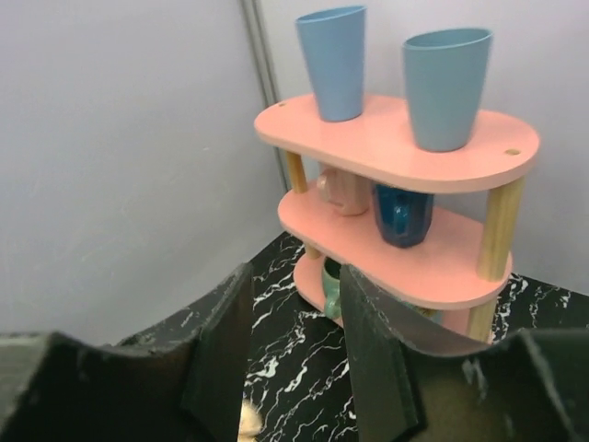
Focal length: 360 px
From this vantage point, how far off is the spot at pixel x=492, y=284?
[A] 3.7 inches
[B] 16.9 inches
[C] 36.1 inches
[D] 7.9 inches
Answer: [B]
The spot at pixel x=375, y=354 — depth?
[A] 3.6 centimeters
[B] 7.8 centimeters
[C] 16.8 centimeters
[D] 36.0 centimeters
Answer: [B]
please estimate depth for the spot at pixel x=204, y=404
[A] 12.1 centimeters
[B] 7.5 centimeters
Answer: [B]
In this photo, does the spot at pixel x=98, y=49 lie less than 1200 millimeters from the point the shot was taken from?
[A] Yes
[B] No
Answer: [A]
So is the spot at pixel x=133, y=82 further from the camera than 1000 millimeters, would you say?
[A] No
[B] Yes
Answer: [A]
